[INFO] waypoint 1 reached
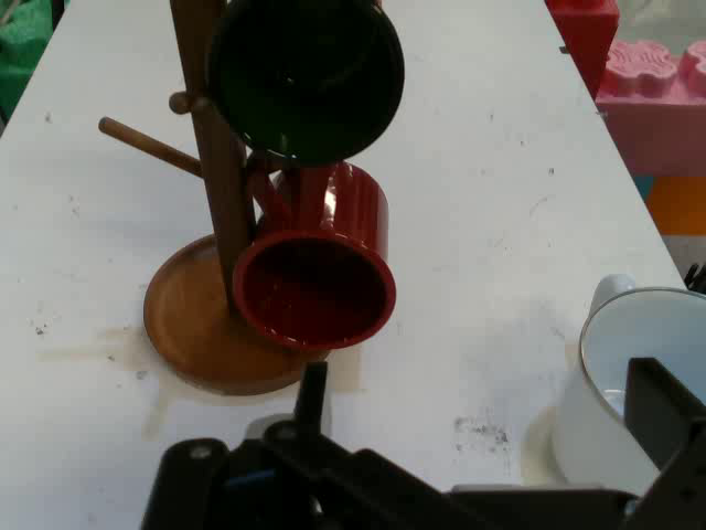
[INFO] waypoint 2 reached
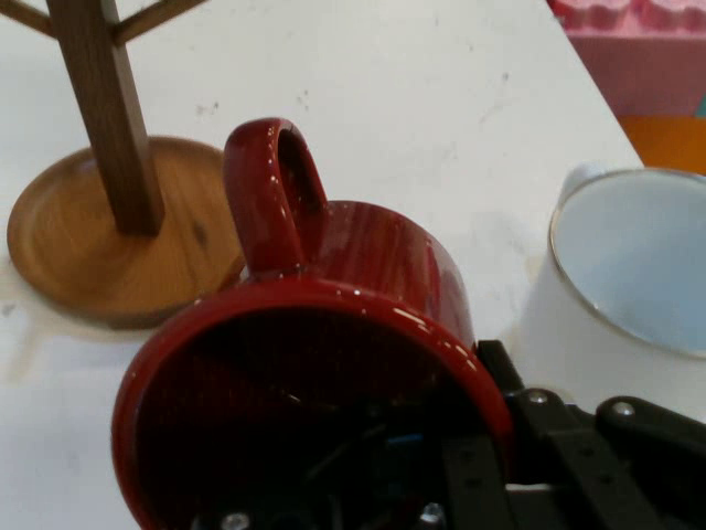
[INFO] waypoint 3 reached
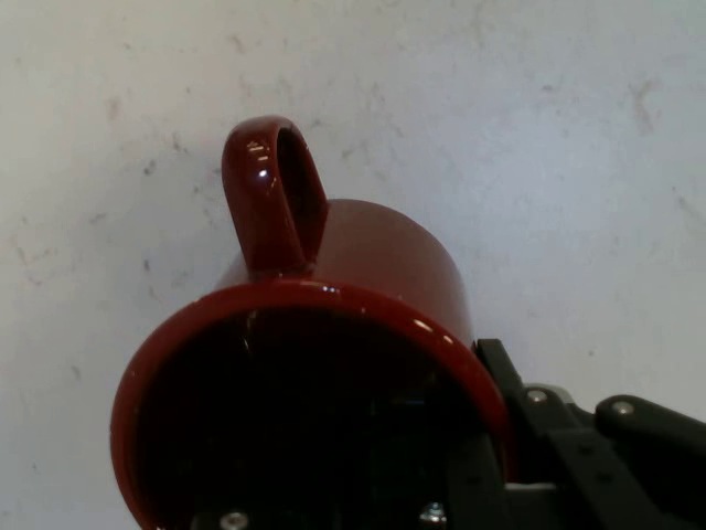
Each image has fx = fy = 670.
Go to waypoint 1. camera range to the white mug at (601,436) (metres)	0.35
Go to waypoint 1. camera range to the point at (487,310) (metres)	0.51
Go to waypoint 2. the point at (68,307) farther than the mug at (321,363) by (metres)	0.17
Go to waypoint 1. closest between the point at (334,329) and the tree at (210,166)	tree at (210,166)
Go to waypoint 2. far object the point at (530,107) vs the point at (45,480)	point at (530,107)
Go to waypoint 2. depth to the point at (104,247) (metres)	0.39
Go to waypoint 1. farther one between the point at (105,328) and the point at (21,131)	point at (21,131)
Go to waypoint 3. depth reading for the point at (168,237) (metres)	0.28
